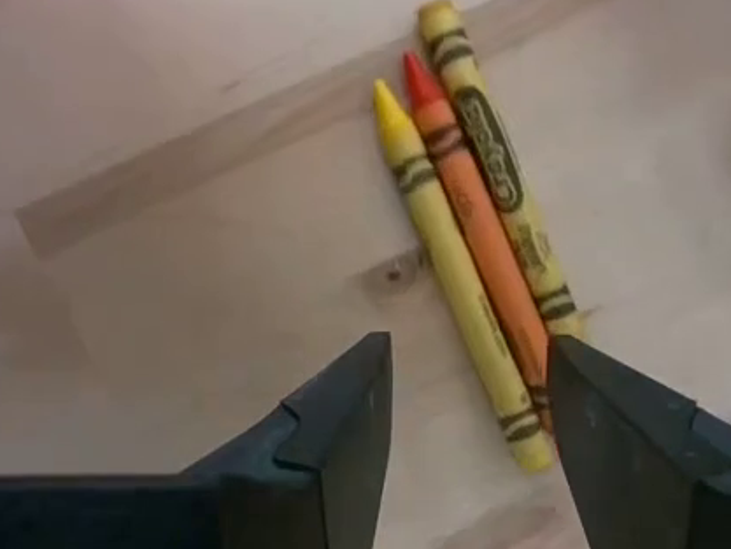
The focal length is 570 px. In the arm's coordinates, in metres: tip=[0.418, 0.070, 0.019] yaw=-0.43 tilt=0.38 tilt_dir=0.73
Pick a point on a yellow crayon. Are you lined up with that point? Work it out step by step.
Yellow crayon: at (405, 155)
Spot straight below the gripper: (450, 341)
Error right in the image ≈ -0.012 m
Error up in the image ≈ 0.042 m
Image right, in the arm's axes = (cos(yaw), sin(yaw)) = (cos(-0.43), sin(-0.43)) = (0.909, -0.417)
Image up, in the arm's axes = (-sin(yaw), cos(yaw)) = (0.417, 0.909)
Move = error right · image right + error up · image up = -0.012 · (0.909, -0.417) + 0.042 · (0.417, 0.909) = (0.007, 0.043) m
New position = tip + move = (0.418, 0.070) + (0.007, 0.043) = (0.425, 0.113) m
Distance to move = √(0.007² + 0.043²) = 0.044 m
Lined up (within 0.02 m)? 0.044 ≥ 0.02, so no
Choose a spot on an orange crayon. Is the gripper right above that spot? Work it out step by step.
Orange crayon: at (479, 221)
Spot straight below the gripper: (450, 341)
Error right in the image ≈ 0.005 m
Error up in the image ≈ 0.028 m
Image right, in the arm's axes = (cos(yaw), sin(yaw)) = (cos(-0.43), sin(-0.43)) = (0.909, -0.417)
Image up, in the arm's axes = (-sin(yaw), cos(yaw)) = (0.417, 0.909)
Move = error right · image right + error up · image up = 0.005 · (0.909, -0.417) + 0.028 · (0.417, 0.909) = (0.016, 0.023) m
New position = tip + move = (0.418, 0.070) + (0.016, 0.023) = (0.434, 0.093) m
Distance to move = √(0.016² + 0.023²) = 0.028 m
Lined up (within 0.02 m)? 0.028 ≥ 0.02, so no
